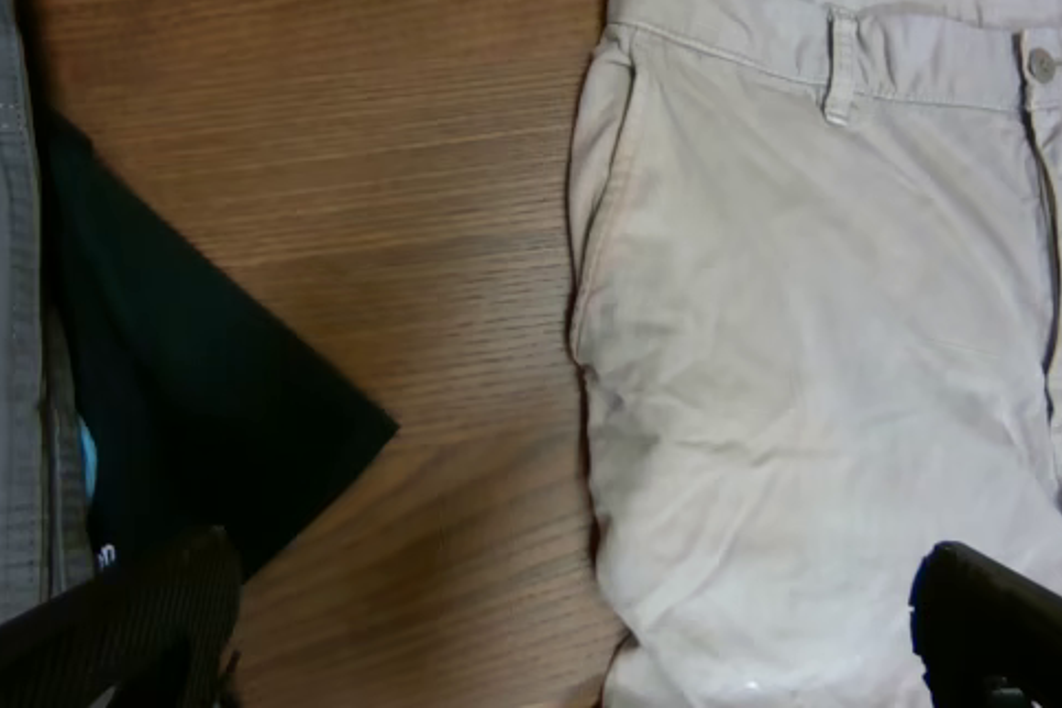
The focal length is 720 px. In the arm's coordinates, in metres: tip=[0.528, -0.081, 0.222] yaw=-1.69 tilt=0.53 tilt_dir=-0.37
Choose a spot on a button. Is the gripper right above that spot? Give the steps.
Button: at (1041, 60)
Spot straight below the gripper: (507, 417)
Gap right in the picture ~ 0.268 m
Gap up in the picture ~ 0.179 m
Picture right, in the arm's axes = (cos(yaw), sin(yaw)) = (cos(-1.69), sin(-1.69)) = (-0.119, -0.993)
Picture up, in the arm's axes = (-sin(yaw), cos(yaw)) = (0.993, -0.119)
Move = gap right * picture right + gap up * picture up = 0.268 * (-0.119, -0.993) + 0.179 * (0.993, -0.119) = (0.146, -0.287) m
Goal = tip + move = (0.528, -0.081) + (0.146, -0.287) = (0.674, -0.368) m
Distance to move = sqrt(0.146**2 + (-0.287)**2) = 0.322 m
Lined up (within 0.02 m)? 0.322 >= 0.02, so no
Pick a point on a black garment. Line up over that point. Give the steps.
Black garment: at (238, 432)
Spot straight below the gripper: (507, 417)
Gap right in the picture ~ -0.114 m
Gap up in the picture ~ -0.006 m
Picture right, in the arm's axes = (cos(yaw), sin(yaw)) = (cos(-1.69), sin(-1.69)) = (-0.119, -0.993)
Picture up, in the arm's axes = (-sin(yaw), cos(yaw)) = (0.993, -0.119)
Move = gap right * picture right + gap up * picture up = -0.114 * (-0.119, -0.993) + (-0.006) * (0.993, -0.119) = (0.008, 0.114) m
Goal = tip + move = (0.528, -0.081) + (0.008, 0.114) = (0.536, 0.033) m
Distance to move = sqrt(0.008**2 + 0.114**2) = 0.114 m
Lined up to begin with (within 0.02 m)? 0.114 >= 0.02, so no
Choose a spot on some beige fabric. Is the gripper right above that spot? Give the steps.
Beige fabric: at (926, 322)
Spot straight below the gripper: (507, 417)
Gap right in the picture ~ 0.204 m
Gap up in the picture ~ 0.046 m
Picture right, in the arm's axes = (cos(yaw), sin(yaw)) = (cos(-1.69), sin(-1.69)) = (-0.119, -0.993)
Picture up, in the arm's axes = (-sin(yaw), cos(yaw)) = (0.993, -0.119)
Move = gap right * picture right + gap up * picture up = 0.204 * (-0.119, -0.993) + 0.046 * (0.993, -0.119) = (0.021, -0.208) m
Goal = tip + move = (0.528, -0.081) + (0.021, -0.208) = (0.549, -0.289) m
Distance to move = sqrt(0.021**2 + (-0.208)**2) = 0.209 m
Lined up (within 0.02 m)? 0.209 >= 0.02, so no
